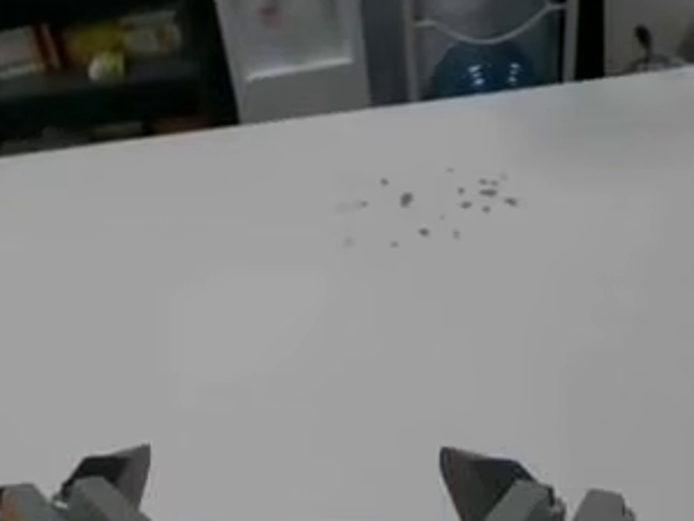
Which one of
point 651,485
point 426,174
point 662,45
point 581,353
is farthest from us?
point 662,45

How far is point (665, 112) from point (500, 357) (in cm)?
28.7

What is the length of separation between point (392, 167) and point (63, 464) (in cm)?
32.0

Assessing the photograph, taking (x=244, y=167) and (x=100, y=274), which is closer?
(x=100, y=274)

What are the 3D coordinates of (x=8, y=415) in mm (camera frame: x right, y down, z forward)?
(-190, 87, 409)

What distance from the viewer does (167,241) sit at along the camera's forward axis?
0.536 meters

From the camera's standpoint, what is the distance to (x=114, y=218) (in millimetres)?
571

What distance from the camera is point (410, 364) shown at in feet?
1.335

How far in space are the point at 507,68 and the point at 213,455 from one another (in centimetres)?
154.5

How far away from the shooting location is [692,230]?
0.472 metres

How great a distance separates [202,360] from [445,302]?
142 millimetres

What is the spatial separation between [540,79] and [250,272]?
142.2 cm

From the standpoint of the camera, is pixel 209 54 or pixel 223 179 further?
pixel 209 54

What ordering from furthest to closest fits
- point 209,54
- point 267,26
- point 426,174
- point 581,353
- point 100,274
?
point 209,54, point 267,26, point 426,174, point 100,274, point 581,353

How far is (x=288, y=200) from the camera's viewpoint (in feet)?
1.836

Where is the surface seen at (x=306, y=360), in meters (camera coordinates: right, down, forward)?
(-0.023, 0.055, 0.419)

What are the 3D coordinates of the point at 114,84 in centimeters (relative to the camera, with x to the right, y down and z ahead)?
(-53.7, -40.5, 173.0)

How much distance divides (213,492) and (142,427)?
0.063 m

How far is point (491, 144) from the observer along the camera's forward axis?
1.925 ft

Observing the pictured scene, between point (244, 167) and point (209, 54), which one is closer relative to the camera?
point (244, 167)

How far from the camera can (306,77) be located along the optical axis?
65.35 inches

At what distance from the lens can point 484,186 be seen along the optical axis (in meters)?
0.543

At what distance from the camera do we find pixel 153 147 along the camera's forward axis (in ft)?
2.180
